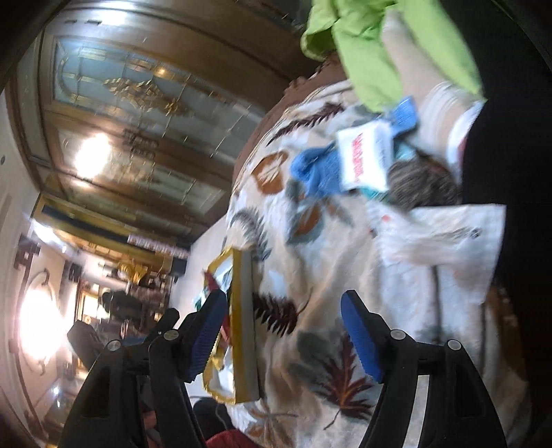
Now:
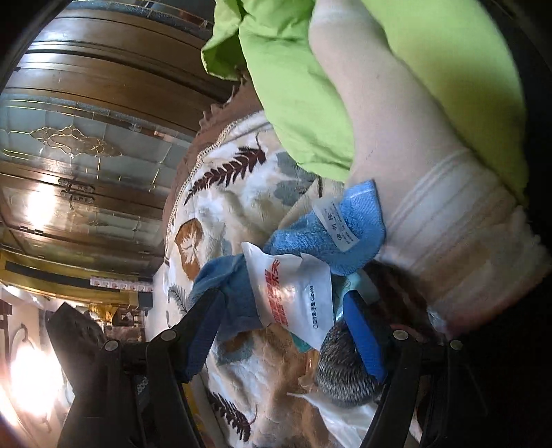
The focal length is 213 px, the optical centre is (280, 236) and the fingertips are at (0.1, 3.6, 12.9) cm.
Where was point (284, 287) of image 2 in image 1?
[365, 145]
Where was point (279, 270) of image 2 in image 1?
[362, 136]
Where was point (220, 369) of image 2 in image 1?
[286, 253]
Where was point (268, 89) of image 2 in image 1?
[355, 64]
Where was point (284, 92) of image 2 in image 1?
[364, 67]
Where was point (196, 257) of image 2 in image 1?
[279, 172]
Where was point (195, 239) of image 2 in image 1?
[281, 160]
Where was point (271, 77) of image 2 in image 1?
[356, 58]
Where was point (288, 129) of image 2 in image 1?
[365, 87]
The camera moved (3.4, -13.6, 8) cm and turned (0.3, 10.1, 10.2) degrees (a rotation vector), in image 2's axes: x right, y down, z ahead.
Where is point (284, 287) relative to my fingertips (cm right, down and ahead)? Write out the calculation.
Match in image 1: (365, 145)
Lens distortion: too large to triangulate
Depth ≈ 12.2 cm
Right of the camera = (x − centre x) × depth / focal length = (284 − 280) × 12.2 / 213 = 0.2 cm
Down from the camera = (y − centre y) × depth / focal length = (287 − 236) × 12.2 / 213 = 2.9 cm
Offset = (right, down, depth) − fingertips = (0.2, 2.9, 12.2) − (0.1, 3.6, 12.9) = (0.1, -0.7, -0.7) cm
Between the fingers? yes
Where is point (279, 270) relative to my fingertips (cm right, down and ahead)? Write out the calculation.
Match in image 1: (362, 136)
Lens distortion: too large to triangulate
Depth ≈ 12.4 cm
Right of the camera = (x − centre x) × depth / focal length = (279 − 280) × 12.4 / 213 = -0.1 cm
Down from the camera = (y − centre y) × depth / focal length = (270 − 236) × 12.4 / 213 = 2.0 cm
Offset = (right, down, depth) − fingertips = (-0.1, 2.0, 12.4) − (0.1, 3.6, 12.9) = (-0.2, -1.6, -0.5) cm
Between the fingers? maybe
